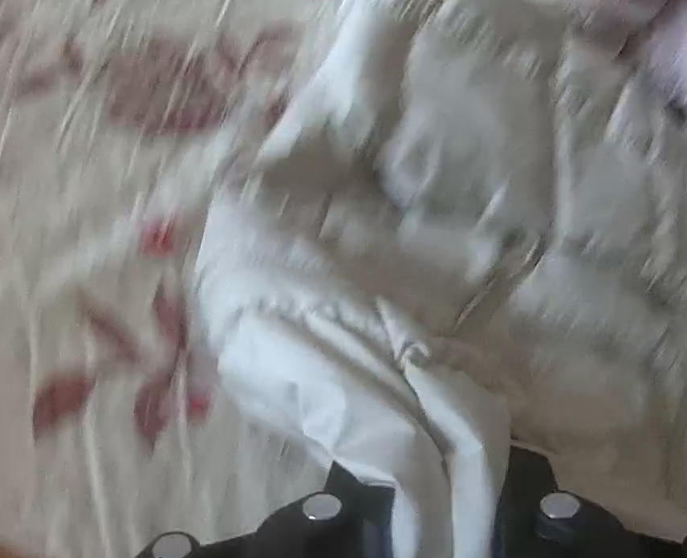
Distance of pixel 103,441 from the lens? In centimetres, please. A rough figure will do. 19 cm
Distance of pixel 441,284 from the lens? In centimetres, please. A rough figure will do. 24 cm
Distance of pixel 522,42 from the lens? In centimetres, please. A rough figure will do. 27 cm
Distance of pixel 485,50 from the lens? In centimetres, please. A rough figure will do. 26 cm
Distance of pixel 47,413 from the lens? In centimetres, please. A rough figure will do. 19 cm
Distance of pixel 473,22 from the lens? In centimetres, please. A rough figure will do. 26 cm
